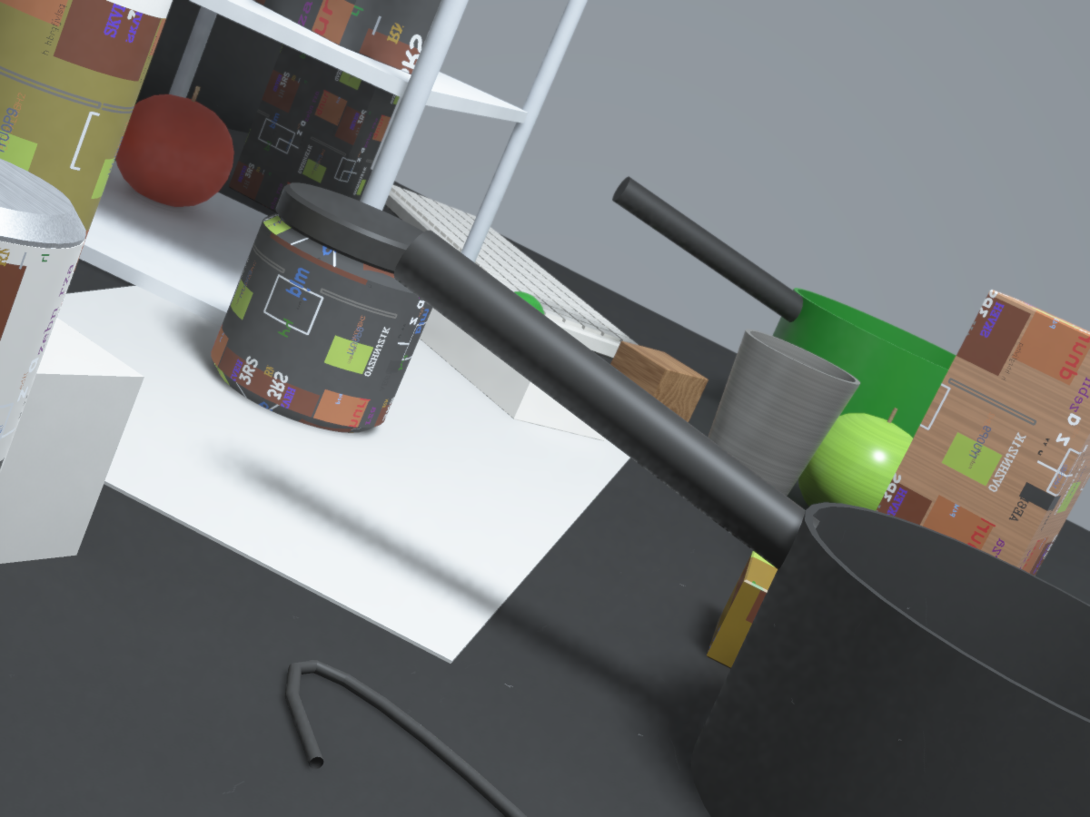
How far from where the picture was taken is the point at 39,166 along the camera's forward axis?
539mm

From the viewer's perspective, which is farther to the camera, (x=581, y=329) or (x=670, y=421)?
(x=581, y=329)

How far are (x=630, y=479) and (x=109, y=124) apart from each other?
0.382 meters

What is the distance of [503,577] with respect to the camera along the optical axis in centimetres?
58.4

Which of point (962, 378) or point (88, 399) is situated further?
point (962, 378)

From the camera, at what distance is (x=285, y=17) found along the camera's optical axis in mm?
815

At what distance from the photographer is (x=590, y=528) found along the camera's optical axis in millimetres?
704

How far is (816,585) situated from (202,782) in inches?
7.71

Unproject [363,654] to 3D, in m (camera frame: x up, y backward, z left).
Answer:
(-0.081, -0.465, 0.059)

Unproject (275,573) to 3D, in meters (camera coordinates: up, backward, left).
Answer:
(-0.057, -0.496, 0.094)

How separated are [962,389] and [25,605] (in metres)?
0.431

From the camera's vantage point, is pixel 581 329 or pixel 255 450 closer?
pixel 255 450

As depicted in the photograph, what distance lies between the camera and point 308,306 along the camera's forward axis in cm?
64.2

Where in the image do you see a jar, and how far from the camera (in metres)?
(322, 312), 0.642 metres

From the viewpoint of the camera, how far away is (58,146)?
0.540 m

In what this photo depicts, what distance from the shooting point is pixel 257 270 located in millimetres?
655

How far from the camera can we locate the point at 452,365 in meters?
0.898

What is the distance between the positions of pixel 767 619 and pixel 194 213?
2.023 ft
